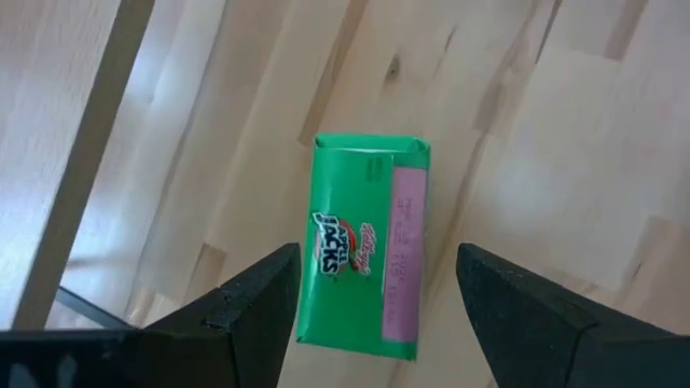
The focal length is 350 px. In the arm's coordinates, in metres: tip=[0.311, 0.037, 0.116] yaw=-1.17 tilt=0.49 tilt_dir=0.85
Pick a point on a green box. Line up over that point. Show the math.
Green box: pixel (366, 255)
Going straight down, the gripper lands at: (380, 258)
Error right in the image ≈ -0.005 m
Error up in the image ≈ 0.001 m
Image right, in the arm's axes = (cos(yaw), sin(yaw)) = (cos(-1.17), sin(-1.17)) = (0.390, -0.921)
Image up, in the arm's axes = (-sin(yaw), cos(yaw)) = (0.921, 0.390)
Move = error right × image right + error up × image up = -0.005 × (0.390, -0.921) + 0.001 × (0.921, 0.390) = (-0.001, 0.005) m
Goal = tip + move = (0.311, 0.037) + (-0.001, 0.005) = (0.310, 0.042) m
Distance to move = √((-0.001)² + 0.005²) = 0.005 m
Lined up already (within 0.02 m)? 0.005 < 0.02, so yes
